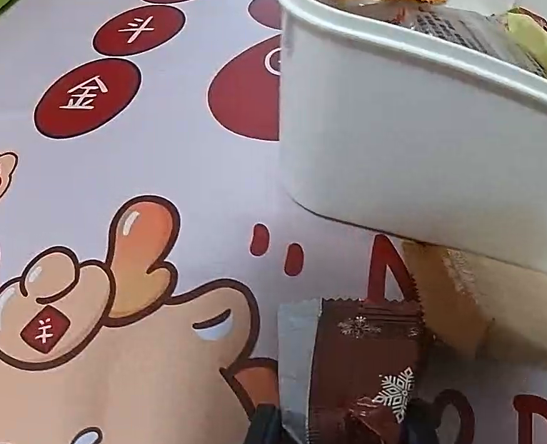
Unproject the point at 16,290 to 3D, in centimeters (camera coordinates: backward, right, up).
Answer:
(-14.3, -9.7, -2.1)

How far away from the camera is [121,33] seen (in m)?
0.24

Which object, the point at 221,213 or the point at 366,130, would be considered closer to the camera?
the point at 366,130

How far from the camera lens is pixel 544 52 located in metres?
0.18

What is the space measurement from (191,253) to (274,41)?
145 millimetres

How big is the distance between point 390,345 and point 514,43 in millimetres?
176

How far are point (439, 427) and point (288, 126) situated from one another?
0.355 feet

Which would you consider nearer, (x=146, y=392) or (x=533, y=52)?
(x=146, y=392)

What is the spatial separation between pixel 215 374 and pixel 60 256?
0.246 ft

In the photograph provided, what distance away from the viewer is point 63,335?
134 mm

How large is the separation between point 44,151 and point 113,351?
105 mm

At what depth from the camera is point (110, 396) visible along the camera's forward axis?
0.405 ft

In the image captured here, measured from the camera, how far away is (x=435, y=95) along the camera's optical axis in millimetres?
102

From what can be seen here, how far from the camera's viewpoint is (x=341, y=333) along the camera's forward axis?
111 mm

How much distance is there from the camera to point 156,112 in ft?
0.65

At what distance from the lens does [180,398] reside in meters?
0.12

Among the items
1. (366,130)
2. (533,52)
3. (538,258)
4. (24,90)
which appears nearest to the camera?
(366,130)

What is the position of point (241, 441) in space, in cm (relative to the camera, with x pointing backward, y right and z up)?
(-11.8, -1.1, -6.4)

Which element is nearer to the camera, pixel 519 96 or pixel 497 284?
pixel 519 96

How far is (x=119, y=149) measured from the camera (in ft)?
0.60

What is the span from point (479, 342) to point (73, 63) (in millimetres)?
243

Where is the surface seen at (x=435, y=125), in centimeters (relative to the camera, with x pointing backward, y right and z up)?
(-11.0, 4.2, 2.7)

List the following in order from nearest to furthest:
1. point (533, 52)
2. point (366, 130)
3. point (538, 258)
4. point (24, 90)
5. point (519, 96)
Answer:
1. point (519, 96)
2. point (366, 130)
3. point (538, 258)
4. point (533, 52)
5. point (24, 90)
